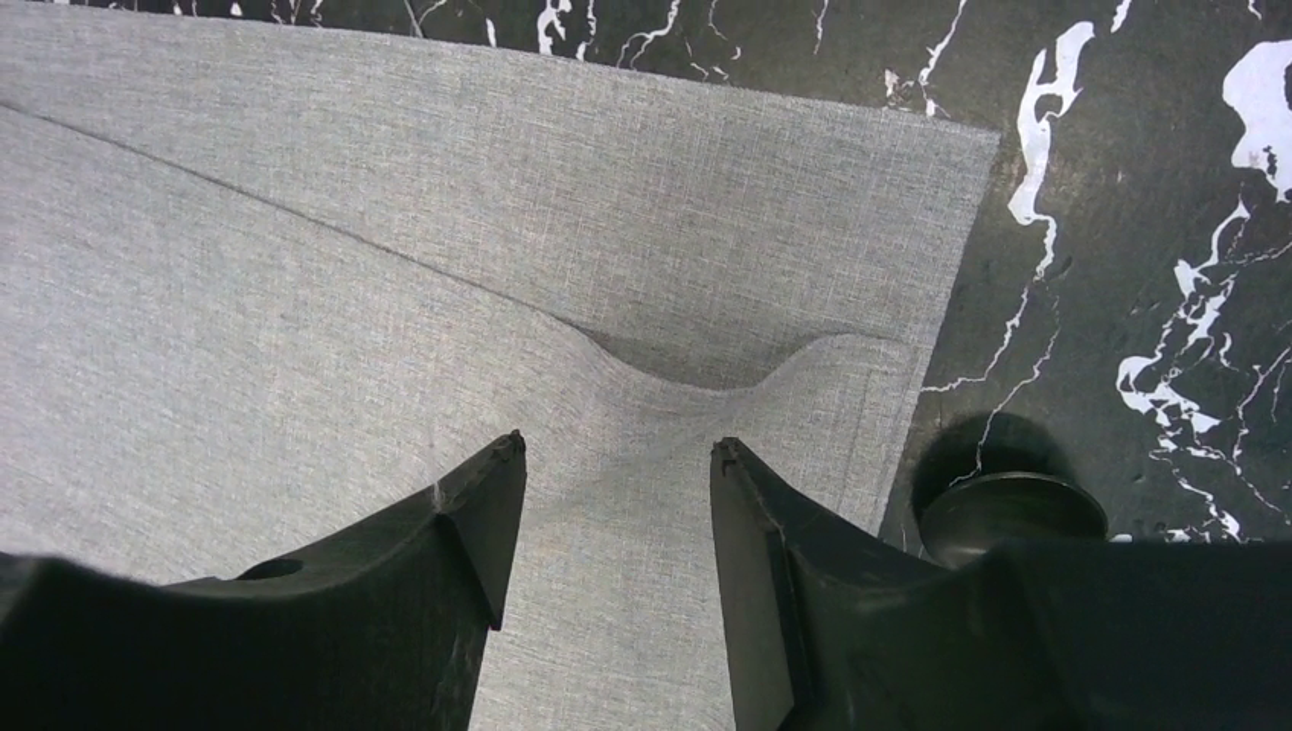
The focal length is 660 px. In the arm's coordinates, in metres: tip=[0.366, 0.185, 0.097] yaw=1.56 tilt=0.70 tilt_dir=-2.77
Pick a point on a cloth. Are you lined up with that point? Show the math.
Cloth: at (378, 247)
Going straight down, the gripper lands at: (692, 370)
Gap right in the picture ≈ -0.118 m
Gap up in the picture ≈ 0.040 m
Picture right, in the arm's axes = (cos(yaw), sin(yaw)) = (cos(1.56), sin(1.56)) = (0.011, 1.000)
Picture up, in the arm's axes = (-sin(yaw), cos(yaw)) = (-1.000, 0.011)
Move = gap right × picture right + gap up × picture up = -0.118 × (0.011, 1.000) + 0.040 × (-1.000, 0.011) = (-0.041, -0.118) m
Target = tip + move = (0.366, 0.185) + (-0.041, -0.118) = (0.325, 0.067) m
Distance to move = √((-0.041)² + (-0.118)²) = 0.125 m
Lined up (within 0.02 m)? 0.125 ≥ 0.02, so no
